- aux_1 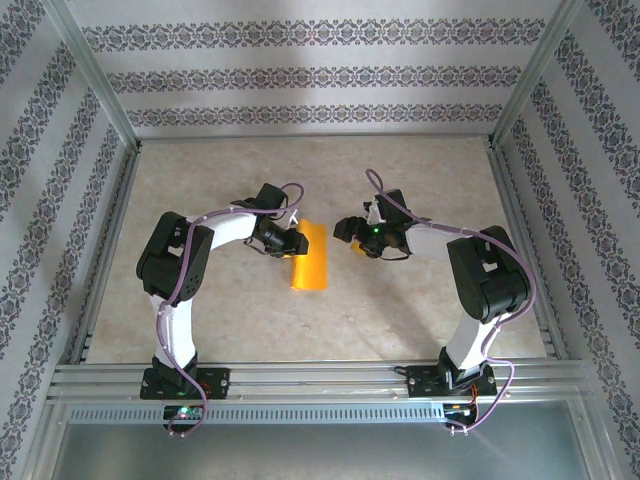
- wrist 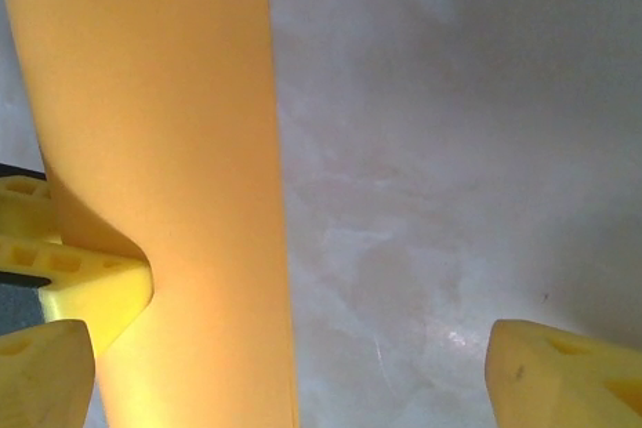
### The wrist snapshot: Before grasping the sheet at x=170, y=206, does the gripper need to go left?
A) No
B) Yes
B)

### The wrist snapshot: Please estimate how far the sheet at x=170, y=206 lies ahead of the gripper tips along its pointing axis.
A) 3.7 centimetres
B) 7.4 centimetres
B)

